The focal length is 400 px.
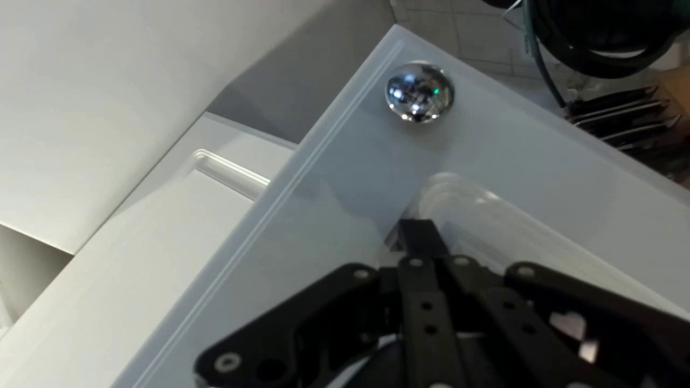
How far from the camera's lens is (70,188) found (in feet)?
1.53

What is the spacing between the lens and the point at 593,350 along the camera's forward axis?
10.3 cm

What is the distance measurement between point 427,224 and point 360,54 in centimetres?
71.4

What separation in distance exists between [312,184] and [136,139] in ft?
1.39

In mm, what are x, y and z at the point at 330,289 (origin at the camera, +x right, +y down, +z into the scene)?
(-5, 26, 112)

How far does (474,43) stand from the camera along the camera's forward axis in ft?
2.63

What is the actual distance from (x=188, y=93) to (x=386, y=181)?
0.45 meters

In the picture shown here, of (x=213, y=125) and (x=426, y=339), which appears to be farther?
(x=213, y=125)

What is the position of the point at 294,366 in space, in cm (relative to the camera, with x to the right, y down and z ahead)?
(-1.2, 3.8, 8.7)

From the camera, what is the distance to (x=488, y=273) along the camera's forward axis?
0.401 feet

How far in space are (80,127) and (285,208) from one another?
1.328ft

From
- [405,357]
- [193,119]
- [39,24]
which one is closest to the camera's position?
[405,357]

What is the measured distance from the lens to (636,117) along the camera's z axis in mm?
477

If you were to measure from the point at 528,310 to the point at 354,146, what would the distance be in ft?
0.36

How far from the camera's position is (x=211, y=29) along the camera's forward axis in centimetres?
54.1

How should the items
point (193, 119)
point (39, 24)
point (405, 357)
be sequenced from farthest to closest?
point (193, 119), point (39, 24), point (405, 357)

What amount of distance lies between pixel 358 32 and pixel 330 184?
2.228 ft

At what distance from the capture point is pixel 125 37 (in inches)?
18.36

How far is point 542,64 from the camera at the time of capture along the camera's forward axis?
0.49 meters

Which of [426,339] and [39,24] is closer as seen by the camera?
[426,339]

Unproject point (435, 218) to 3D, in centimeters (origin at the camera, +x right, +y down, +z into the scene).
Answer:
(3.9, 1.0, 17.4)

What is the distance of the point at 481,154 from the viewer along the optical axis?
0.606 feet

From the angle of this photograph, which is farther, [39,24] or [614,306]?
[39,24]
